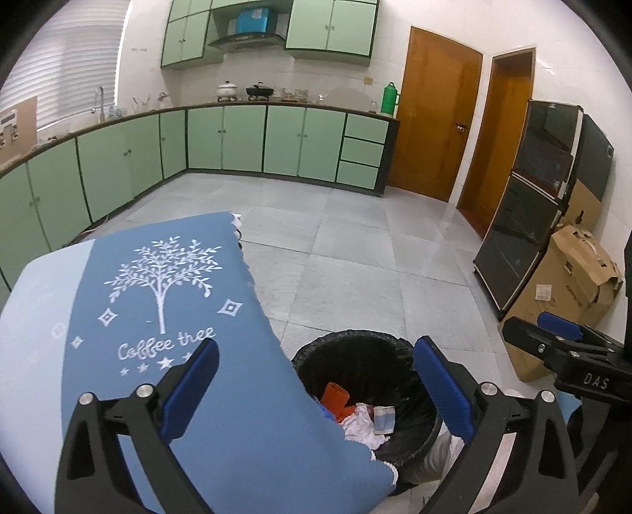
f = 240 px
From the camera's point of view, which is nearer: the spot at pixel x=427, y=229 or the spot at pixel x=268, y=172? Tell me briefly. Pretty sure it's the spot at pixel x=427, y=229.
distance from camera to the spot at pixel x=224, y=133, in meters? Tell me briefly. That's 2.00 m.
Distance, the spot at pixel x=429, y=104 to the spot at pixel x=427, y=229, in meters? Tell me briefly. I'd say 1.47 m.
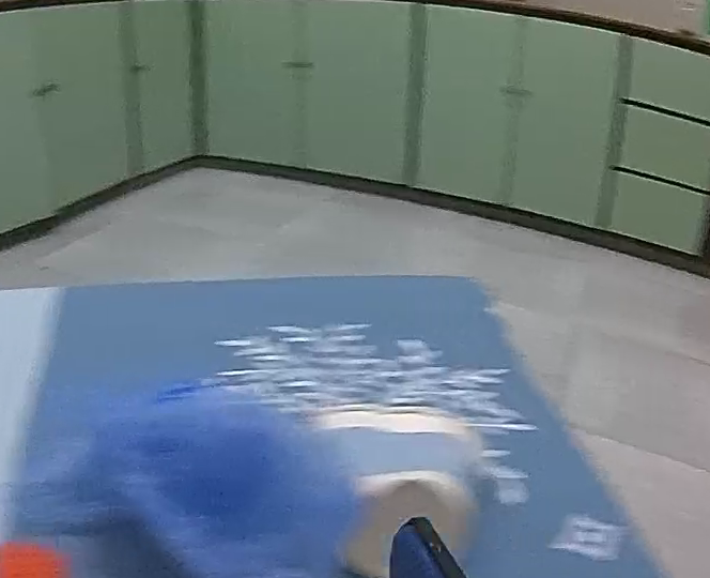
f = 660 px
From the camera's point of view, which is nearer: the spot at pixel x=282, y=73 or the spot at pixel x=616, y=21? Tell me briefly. Pretty sure it's the spot at pixel x=616, y=21.
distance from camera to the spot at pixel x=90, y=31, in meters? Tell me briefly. That's 1.96 m.
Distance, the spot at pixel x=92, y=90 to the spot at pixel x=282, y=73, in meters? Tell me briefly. I'd say 0.75 m.
